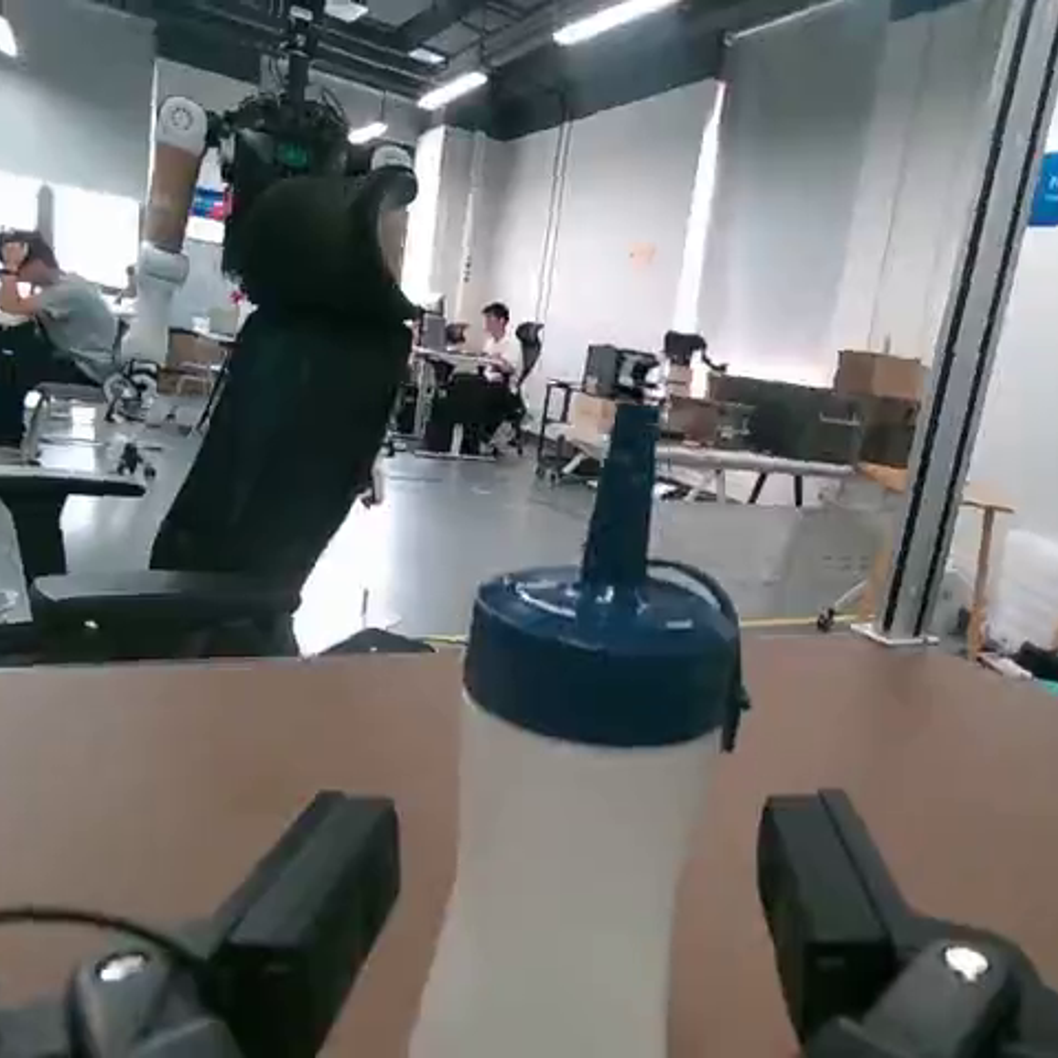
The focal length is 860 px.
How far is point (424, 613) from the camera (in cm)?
292.2
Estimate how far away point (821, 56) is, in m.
5.08
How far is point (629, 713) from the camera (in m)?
0.15
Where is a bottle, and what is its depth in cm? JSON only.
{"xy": [569, 884], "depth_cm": 15.5}
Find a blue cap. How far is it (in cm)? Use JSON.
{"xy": [600, 651], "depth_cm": 14.7}
